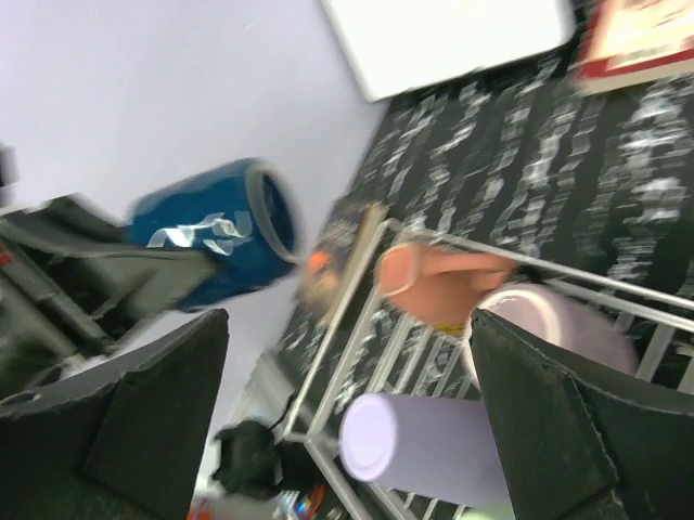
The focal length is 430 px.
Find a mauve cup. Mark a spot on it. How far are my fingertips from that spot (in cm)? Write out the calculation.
Where the fingertips would meet: pixel (346, 320), depth ~ 14.9 cm
Mauve cup: pixel (427, 446), depth ~ 29.0 cm
Forward = object depth - fingertip depth = 29.0 - 14.9 = 14.1 cm
Right of the fingertips ~ 5.4 cm
Down from the fingertips ~ 10.6 cm
Total distance = sqrt(forward**2 + right**2 + down**2) = sqrt(14.1**2 + 5.4**2 + 10.6**2) = 18.4 cm
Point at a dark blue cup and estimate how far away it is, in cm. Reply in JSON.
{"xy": [230, 211], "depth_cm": 24.3}
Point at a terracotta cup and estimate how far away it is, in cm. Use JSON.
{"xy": [437, 286], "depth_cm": 36.7}
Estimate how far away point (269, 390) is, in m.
0.785
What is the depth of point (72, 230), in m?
0.265
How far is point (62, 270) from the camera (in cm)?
24.5
